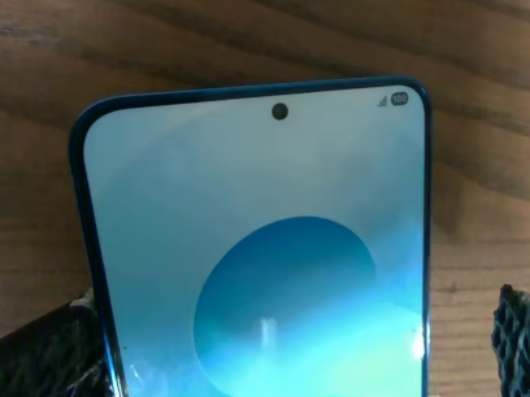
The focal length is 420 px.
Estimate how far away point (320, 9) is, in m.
0.096
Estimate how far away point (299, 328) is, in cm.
9.5
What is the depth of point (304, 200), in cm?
9.0
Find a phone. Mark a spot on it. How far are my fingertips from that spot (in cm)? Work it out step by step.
Where the fingertips would meet: pixel (309, 315), depth ≈ 9.5 cm
Phone: pixel (251, 186), depth ≈ 8.7 cm
Forward = object depth - fingertip depth = 8.7 - 9.5 = -0.8 cm
Right of the fingertips ≈ -1.2 cm
Down from the fingertips ≈ -3.0 cm
Distance = √(forward² + right² + down²) = √((-0.8)² + (-1.2)² + (-3.0)²) = 3.3 cm
